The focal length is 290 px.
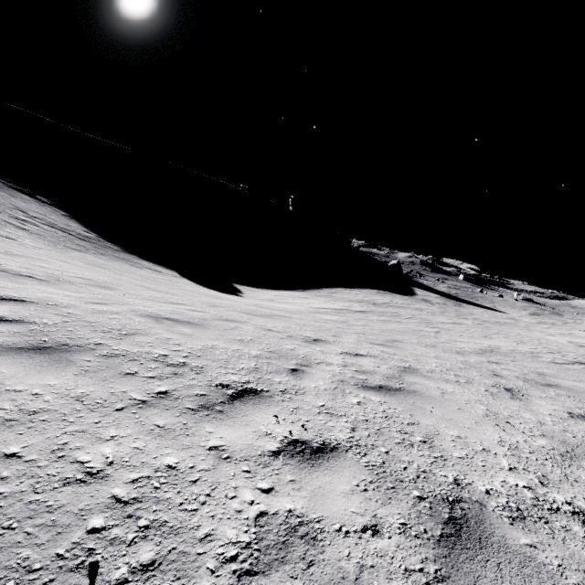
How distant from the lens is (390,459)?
103 inches

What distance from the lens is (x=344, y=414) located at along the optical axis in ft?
10.8

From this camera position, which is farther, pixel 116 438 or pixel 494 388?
pixel 494 388

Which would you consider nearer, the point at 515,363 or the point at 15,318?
the point at 15,318

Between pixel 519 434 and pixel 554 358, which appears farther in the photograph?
pixel 554 358

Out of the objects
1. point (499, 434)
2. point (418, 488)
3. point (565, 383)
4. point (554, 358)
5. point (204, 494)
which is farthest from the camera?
point (554, 358)

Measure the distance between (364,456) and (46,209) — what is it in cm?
3680

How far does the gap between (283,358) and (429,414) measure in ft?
7.55

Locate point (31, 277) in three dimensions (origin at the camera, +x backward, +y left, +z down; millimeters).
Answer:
(-6910, 6165, -356)

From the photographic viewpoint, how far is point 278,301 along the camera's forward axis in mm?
24109

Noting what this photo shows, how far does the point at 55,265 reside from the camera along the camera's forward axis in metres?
10.1

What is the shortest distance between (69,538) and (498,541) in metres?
2.55

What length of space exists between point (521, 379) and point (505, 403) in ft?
9.89

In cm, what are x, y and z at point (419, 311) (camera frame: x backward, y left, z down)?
(-2925, -1266, 187)

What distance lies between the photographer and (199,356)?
4.12 m

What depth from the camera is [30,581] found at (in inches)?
46.4

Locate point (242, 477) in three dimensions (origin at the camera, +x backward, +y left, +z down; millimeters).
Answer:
(-2004, 341, 1268)

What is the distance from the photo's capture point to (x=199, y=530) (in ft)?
5.12

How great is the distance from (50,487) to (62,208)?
3948 cm

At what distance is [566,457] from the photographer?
138 inches

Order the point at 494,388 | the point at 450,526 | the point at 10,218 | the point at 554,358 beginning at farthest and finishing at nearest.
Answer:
the point at 10,218
the point at 554,358
the point at 494,388
the point at 450,526

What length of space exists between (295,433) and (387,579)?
1268mm

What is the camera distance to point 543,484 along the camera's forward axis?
2781 millimetres
